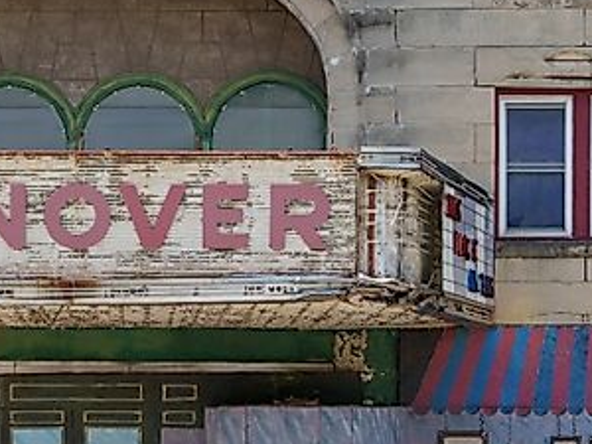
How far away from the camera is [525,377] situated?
21.8 m

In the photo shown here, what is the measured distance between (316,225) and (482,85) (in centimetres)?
434

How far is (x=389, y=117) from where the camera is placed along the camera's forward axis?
71.2ft

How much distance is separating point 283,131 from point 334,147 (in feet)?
4.14

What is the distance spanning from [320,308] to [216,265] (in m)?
1.47

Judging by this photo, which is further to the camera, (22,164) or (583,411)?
(583,411)

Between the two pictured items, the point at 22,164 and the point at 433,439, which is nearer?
the point at 22,164

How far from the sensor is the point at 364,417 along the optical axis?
20.8 metres

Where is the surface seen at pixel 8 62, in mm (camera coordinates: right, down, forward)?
(-3175, -1773, 22586)

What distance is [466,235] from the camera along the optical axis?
2007cm

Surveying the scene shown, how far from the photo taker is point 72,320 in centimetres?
2025

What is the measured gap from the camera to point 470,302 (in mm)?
20308

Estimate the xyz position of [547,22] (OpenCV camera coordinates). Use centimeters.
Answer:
(262, -209, 2183)

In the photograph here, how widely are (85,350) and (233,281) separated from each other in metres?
3.86

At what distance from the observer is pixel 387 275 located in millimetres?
18070

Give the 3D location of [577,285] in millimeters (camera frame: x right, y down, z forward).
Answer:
(2916, 655, 21863)

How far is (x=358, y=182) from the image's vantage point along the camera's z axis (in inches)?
717

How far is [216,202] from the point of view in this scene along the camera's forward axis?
58.9 feet

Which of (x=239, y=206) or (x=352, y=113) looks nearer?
(x=239, y=206)

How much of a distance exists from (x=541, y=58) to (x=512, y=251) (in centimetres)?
205

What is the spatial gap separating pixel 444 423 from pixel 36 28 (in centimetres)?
620
